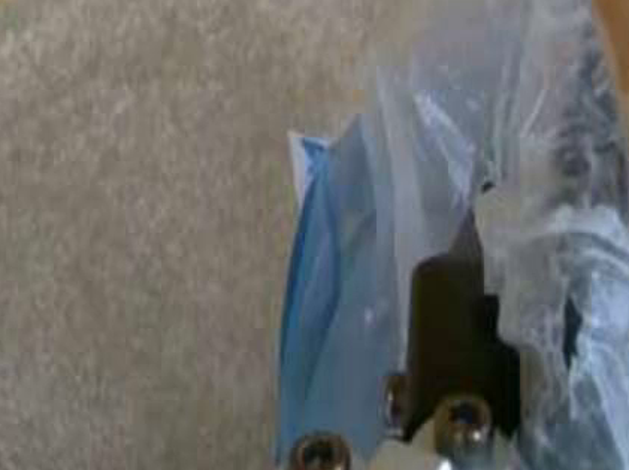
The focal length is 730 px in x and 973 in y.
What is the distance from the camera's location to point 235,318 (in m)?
0.411

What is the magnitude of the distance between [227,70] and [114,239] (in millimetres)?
102

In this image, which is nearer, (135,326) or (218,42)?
(135,326)

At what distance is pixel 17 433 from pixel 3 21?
6.71 inches

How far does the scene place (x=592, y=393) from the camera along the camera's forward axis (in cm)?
9.2

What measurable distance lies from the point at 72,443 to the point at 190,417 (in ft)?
0.181

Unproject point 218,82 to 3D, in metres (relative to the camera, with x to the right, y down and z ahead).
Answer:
(-0.054, -0.068, 0.449)

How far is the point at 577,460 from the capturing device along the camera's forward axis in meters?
0.092

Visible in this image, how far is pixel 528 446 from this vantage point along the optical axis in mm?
95

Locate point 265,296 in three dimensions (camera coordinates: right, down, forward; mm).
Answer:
(-26, 26, 417)

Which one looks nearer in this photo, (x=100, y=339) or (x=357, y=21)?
(x=100, y=339)

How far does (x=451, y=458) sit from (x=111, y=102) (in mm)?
368

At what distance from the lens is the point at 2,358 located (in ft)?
1.261

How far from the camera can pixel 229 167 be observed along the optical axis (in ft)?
1.428

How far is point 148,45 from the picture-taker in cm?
44.6

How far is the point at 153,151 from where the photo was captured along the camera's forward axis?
0.429 meters

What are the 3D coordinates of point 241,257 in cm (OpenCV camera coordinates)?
(-3.9, 1.0, 42.2)

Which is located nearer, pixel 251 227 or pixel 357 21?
pixel 251 227

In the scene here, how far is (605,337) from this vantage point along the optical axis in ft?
0.310

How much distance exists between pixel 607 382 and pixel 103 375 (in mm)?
333

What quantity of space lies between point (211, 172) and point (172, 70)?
52mm
